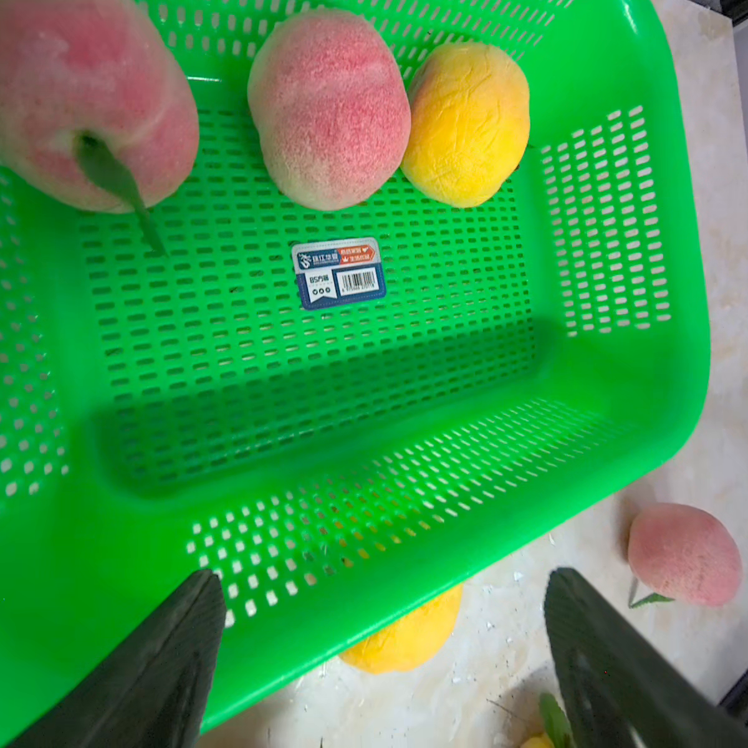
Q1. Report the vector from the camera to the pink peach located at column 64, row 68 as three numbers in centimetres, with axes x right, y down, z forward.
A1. (-9.3, -8.1, 12.4)

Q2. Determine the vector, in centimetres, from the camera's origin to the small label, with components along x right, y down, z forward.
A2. (-2.2, -4.9, 23.8)

